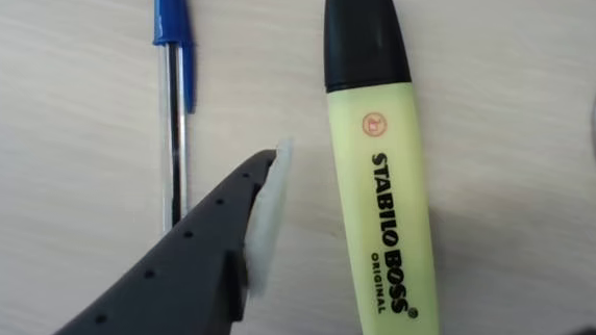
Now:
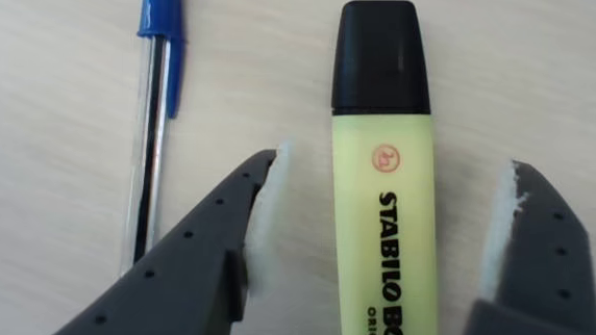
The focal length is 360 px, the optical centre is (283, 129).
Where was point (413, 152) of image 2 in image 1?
moved
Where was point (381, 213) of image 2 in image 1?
moved
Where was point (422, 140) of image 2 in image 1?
moved
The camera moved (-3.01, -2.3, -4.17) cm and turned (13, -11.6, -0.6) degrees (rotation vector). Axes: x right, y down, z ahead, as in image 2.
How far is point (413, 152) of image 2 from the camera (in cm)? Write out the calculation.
In image 1: it moved, so can't triangulate
Depth ≈ 11.2 cm
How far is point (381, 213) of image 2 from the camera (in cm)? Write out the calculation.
In image 1: it moved, so can't triangulate
Depth ≈ 11.3 cm
